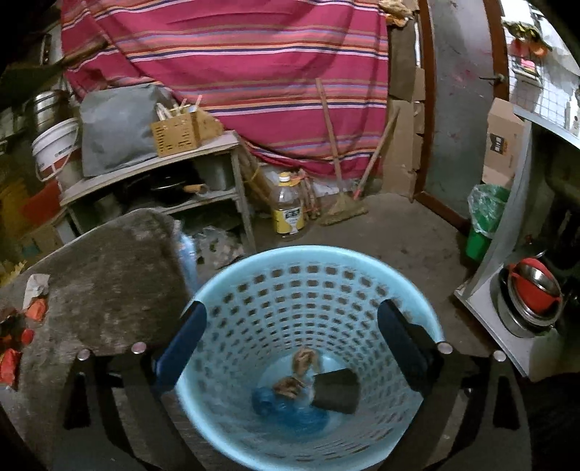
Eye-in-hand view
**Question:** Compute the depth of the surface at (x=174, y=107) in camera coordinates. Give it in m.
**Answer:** 0.608 m.

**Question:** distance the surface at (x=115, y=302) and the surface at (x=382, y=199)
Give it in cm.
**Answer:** 156.0 cm.

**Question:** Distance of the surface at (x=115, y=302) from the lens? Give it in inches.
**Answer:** 8.5 in.

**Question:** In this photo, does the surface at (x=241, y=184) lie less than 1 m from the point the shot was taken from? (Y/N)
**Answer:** Y.

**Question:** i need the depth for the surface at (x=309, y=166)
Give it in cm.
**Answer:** 125.5 cm.

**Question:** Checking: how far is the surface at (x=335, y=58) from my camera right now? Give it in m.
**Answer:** 0.934 m.

